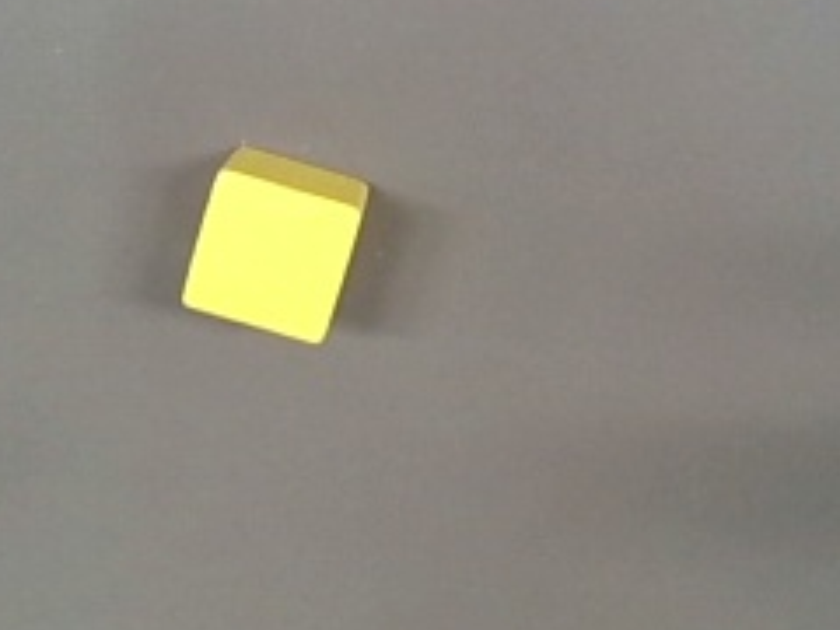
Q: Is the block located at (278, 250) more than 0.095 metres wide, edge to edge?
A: no
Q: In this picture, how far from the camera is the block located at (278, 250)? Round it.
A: 18 inches
